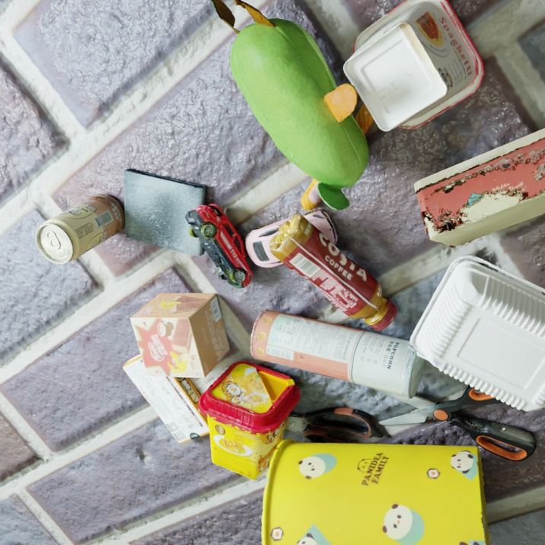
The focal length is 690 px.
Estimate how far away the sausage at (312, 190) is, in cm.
80.5
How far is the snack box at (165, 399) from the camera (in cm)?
104.5
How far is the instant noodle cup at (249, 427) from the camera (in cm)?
95.5
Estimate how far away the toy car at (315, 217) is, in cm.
86.3
